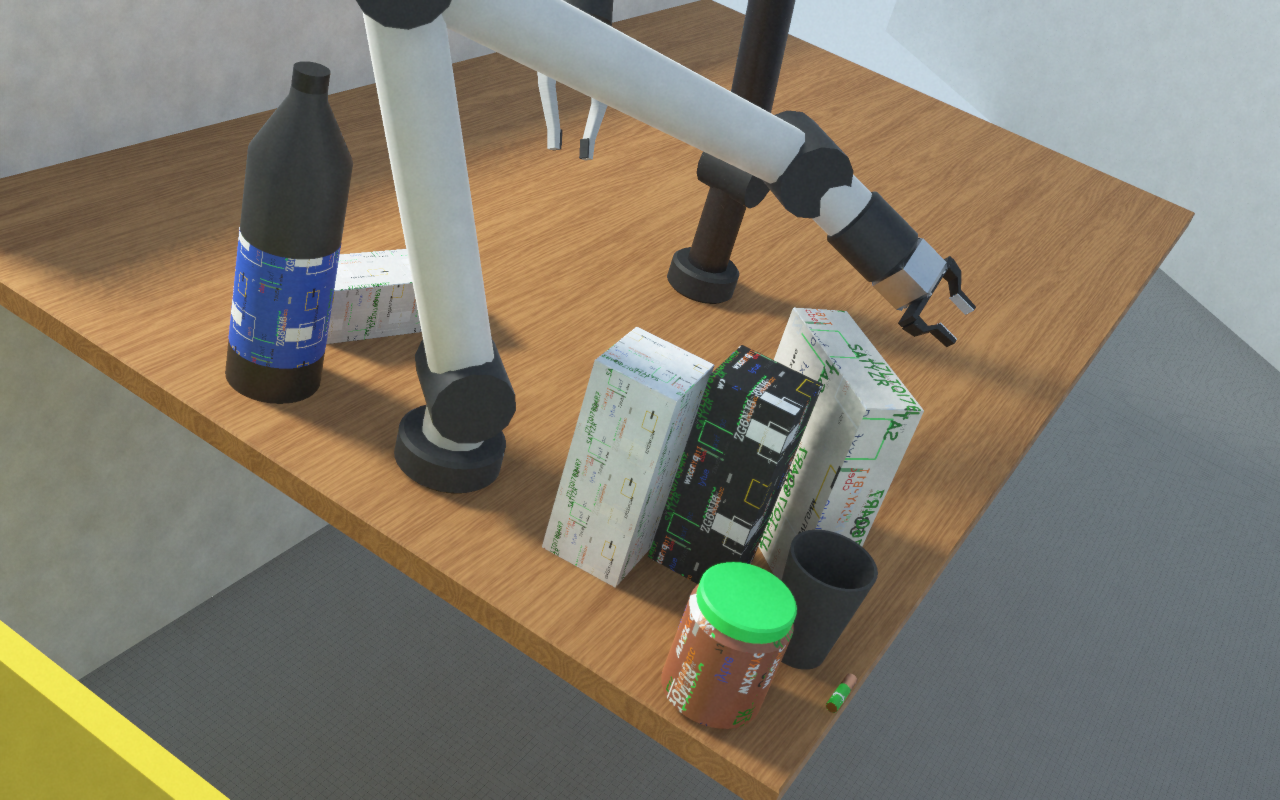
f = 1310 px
Estimate the distance that separates the box seen at (x=625, y=454) and the cup seen at (x=822, y=599).
=> 0.20 metres
Estimate the distance that separates the bottle seen at (x=289, y=245) and point (x=1011, y=529).
=> 2.21 metres
Estimate the distance that separates point (x=344, y=707) and point (x=762, y=55).
=> 1.23 metres
